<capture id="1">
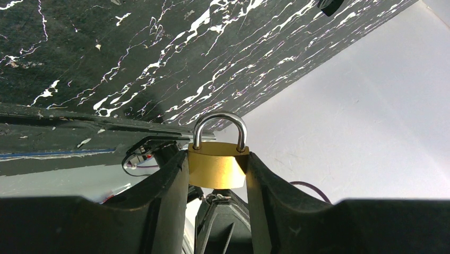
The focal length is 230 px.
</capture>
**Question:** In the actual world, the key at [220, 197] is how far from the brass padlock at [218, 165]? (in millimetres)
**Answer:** About 53 millimeters, straight-line.

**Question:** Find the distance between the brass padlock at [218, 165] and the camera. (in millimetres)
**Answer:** I'd say 138 millimeters.

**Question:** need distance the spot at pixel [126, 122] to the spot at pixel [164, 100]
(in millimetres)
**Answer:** About 70 millimeters.

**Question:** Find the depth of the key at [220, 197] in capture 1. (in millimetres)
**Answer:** About 180 millimeters.

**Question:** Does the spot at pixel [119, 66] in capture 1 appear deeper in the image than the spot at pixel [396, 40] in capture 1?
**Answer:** no

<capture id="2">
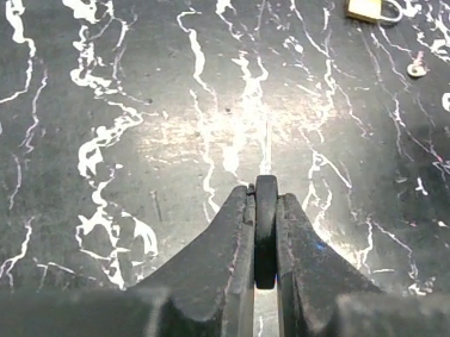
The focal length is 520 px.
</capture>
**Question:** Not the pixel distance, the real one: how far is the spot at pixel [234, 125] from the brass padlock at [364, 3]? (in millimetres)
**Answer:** I get 187 millimeters.

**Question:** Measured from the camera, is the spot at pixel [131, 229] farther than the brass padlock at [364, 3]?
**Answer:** no

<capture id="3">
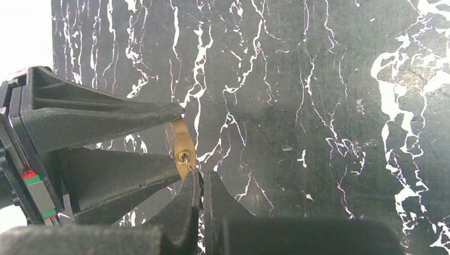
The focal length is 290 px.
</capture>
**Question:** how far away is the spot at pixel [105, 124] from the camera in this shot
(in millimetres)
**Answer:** 144 millimeters.

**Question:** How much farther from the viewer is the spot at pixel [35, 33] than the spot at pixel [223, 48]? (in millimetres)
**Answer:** 275 millimeters behind.

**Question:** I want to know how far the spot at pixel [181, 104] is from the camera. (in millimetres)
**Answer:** Around 353 millimeters.

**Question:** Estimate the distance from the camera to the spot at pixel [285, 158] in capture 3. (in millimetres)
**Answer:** Its depth is about 275 millimeters.

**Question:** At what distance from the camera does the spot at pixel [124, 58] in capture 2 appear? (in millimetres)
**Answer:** The depth is 436 millimeters.

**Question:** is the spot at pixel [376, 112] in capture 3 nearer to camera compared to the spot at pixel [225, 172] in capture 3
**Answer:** yes

